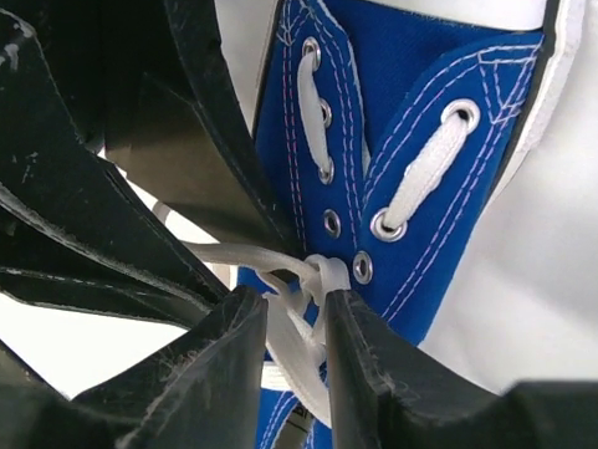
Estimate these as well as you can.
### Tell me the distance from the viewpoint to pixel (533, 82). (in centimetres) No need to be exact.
The depth is 13 cm.

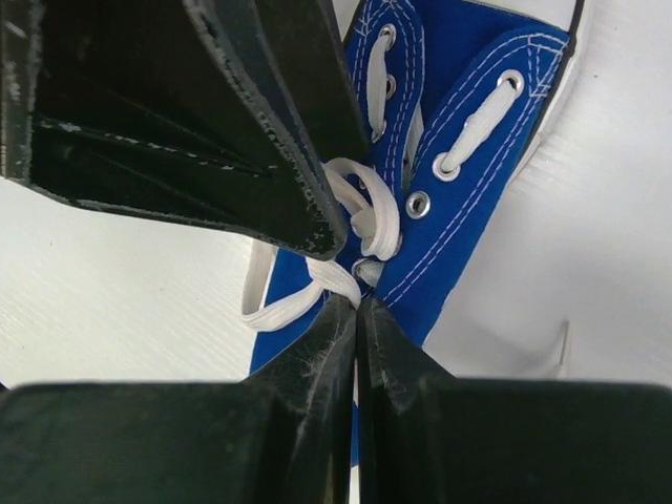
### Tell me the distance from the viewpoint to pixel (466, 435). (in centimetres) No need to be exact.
The depth is 3 cm.

